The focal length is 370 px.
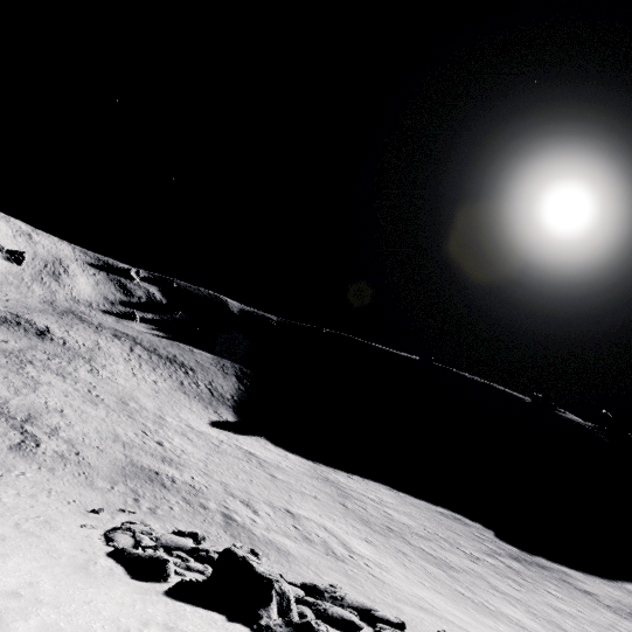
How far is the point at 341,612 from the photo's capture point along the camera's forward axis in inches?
418

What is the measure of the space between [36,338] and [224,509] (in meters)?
39.2

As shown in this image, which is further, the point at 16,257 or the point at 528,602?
the point at 16,257

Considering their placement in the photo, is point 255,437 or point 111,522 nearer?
point 111,522

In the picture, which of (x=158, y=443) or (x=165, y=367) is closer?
(x=158, y=443)

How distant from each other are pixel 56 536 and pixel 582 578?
4595cm

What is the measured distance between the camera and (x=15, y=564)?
7583 millimetres

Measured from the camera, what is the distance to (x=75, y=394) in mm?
32370

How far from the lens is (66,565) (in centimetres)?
859

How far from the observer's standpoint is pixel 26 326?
4823 cm

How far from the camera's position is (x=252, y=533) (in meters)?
19.2

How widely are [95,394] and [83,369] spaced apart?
29.3 ft

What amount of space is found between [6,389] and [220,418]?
28.8 metres

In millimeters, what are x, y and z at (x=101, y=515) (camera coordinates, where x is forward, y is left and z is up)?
(14415, 8486, -7899)

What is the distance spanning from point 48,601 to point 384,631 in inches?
343

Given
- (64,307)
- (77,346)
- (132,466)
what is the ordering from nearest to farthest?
1. (132,466)
2. (77,346)
3. (64,307)

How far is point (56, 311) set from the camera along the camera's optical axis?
217 feet

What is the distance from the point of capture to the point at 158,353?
65.8 metres

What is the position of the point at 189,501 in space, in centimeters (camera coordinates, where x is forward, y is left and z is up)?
(2023, 695, -1023)

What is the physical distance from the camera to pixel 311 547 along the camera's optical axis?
67.3ft

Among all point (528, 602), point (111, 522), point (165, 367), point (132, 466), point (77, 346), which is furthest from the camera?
point (165, 367)

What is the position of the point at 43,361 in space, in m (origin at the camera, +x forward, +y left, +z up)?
(38.12, 28.49, -4.86)

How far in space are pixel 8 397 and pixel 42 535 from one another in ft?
67.5
